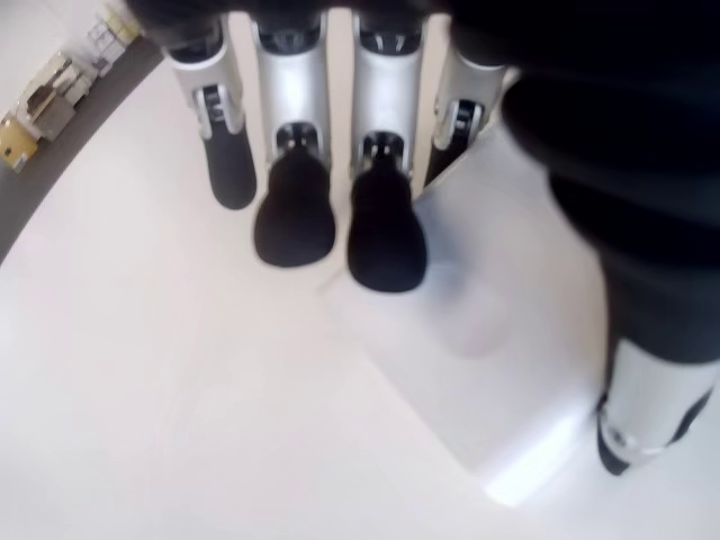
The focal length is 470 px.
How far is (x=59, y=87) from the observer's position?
3863 millimetres

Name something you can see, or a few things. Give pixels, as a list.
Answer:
- charger [496, 383]

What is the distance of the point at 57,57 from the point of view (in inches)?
146.44

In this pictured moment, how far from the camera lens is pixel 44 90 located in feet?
12.313

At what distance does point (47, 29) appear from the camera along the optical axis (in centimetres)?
341.5
